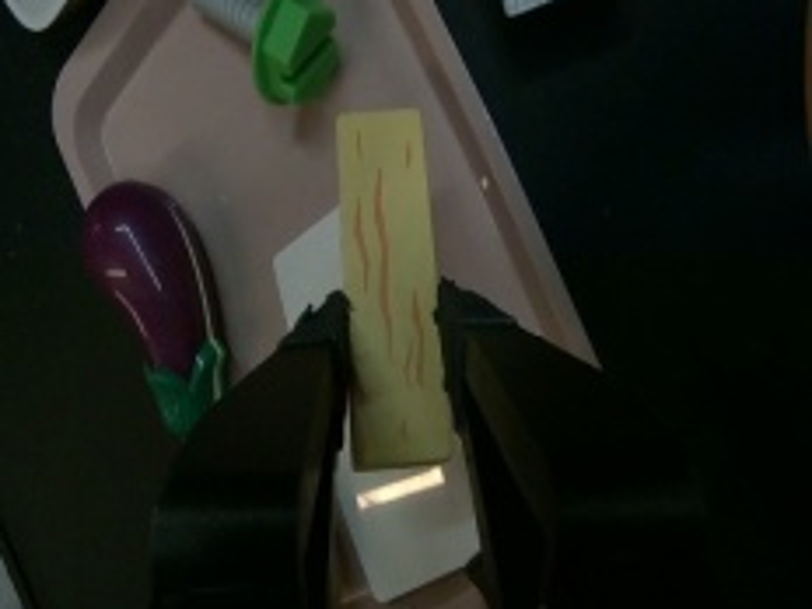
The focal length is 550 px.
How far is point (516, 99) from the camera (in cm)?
18.7
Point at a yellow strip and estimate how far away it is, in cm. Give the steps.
Position in the image: (400, 407)
Endpoints: (347, 291), (435, 286)
Apparent span = √((435 − 347)² + (291 − 286)²) = 88 px
Physical span ≈ 2.1 cm
Distance from the camera = focal length × physical span / apparent span = 550 × 2.1 / 88 = 13.1 cm
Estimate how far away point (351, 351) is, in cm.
13.2
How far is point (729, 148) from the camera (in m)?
0.169
